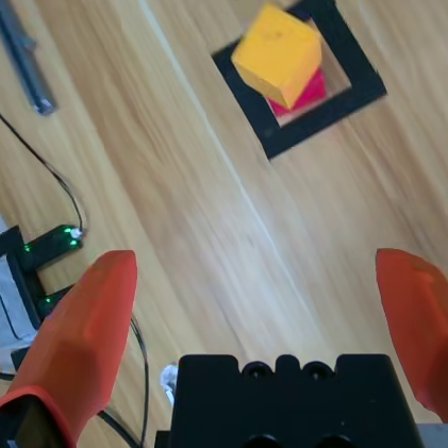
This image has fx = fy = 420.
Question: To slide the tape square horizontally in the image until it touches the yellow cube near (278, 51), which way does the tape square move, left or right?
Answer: left

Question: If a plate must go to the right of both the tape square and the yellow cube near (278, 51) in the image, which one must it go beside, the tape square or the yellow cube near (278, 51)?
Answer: the tape square

